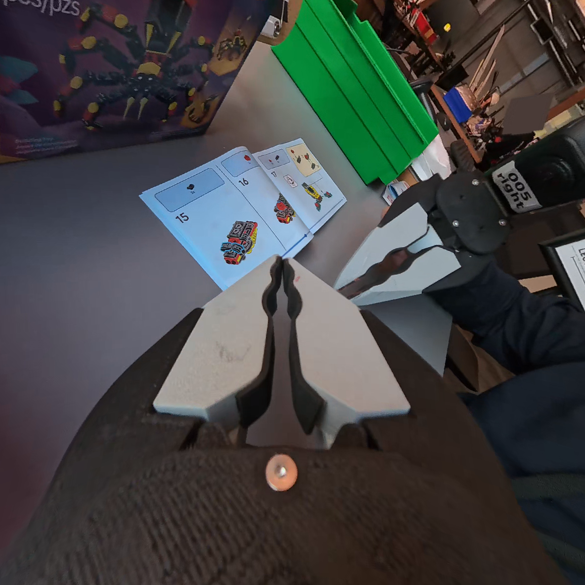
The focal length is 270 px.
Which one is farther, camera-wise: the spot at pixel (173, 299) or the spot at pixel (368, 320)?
The spot at pixel (173, 299).
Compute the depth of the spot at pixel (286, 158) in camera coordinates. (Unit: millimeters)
316 millimeters.
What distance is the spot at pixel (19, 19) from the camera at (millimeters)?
91 millimeters.
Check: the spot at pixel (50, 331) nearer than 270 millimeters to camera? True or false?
True.
